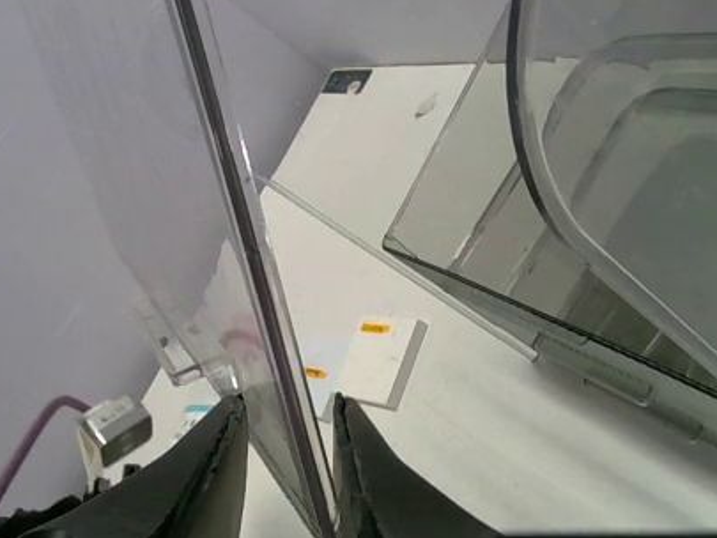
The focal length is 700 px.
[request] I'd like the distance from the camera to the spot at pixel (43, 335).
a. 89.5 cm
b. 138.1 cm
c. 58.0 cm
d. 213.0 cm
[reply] a. 89.5 cm
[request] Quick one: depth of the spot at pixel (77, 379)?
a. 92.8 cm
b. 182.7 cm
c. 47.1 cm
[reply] a. 92.8 cm
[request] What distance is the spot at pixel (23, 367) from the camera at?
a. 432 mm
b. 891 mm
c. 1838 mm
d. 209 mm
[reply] b. 891 mm
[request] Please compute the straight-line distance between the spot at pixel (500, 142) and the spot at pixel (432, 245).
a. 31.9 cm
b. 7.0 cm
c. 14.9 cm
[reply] b. 7.0 cm
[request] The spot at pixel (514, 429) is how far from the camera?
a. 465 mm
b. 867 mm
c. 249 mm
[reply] a. 465 mm
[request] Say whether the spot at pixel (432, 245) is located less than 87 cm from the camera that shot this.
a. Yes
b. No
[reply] a. Yes
